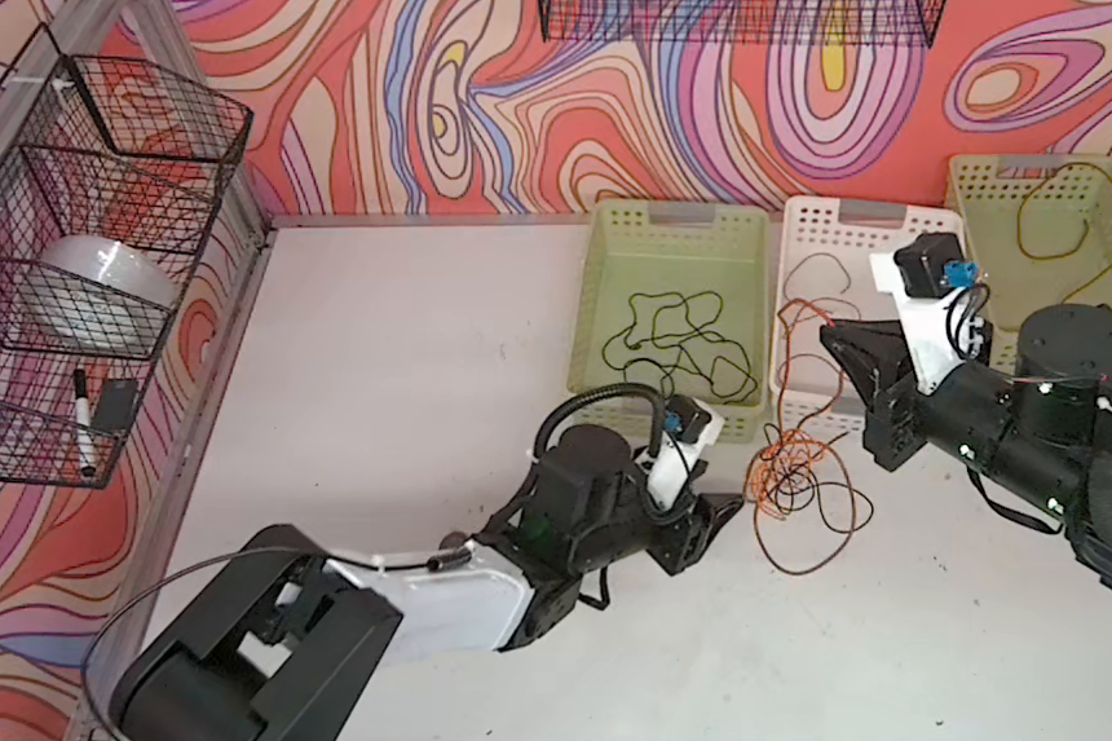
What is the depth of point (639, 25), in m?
1.08
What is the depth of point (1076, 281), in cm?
112.7
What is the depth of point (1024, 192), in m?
1.25
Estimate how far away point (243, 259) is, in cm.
124.5
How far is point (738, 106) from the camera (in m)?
1.17
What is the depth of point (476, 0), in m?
1.05
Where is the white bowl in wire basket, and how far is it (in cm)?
(89, 285), 70.8 cm
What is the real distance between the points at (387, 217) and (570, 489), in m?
0.70
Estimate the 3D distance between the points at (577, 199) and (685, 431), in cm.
56.6
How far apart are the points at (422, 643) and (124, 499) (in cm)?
58.8
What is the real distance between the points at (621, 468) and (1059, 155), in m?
0.81
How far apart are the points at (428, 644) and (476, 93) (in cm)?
73.5
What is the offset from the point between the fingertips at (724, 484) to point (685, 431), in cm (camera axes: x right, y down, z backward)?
-3.8, -6.4, 11.6
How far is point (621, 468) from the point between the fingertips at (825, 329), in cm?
18.7
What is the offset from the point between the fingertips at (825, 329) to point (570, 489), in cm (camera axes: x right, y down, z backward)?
-18.2, 11.7, -2.5
